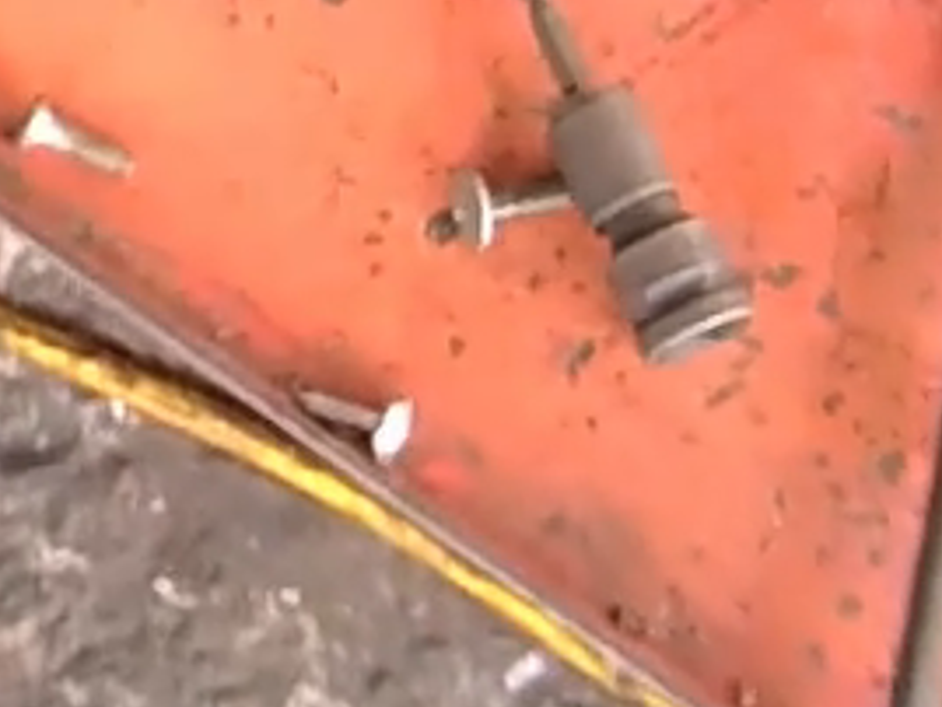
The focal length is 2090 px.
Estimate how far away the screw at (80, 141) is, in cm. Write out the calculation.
Endpoints: (16, 130), (133, 168)
Actual size ≈ 2.3 cm
Apparent size = √((133 − 16)² + (168 − 130)²) = 123 px
Depth = focal length × actual size ÷ apparent size = 2090 × 2.3 ÷ 123 = 39.1 cm
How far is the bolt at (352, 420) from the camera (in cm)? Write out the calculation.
Endpoints: (295, 401), (415, 413)
Actual size ≈ 2.2 cm
Apparent size = √((415 − 295)² + (413 − 401)²) = 121 px
Depth = focal length × actual size ÷ apparent size = 2090 × 2.2 ÷ 121 = 38.0 cm
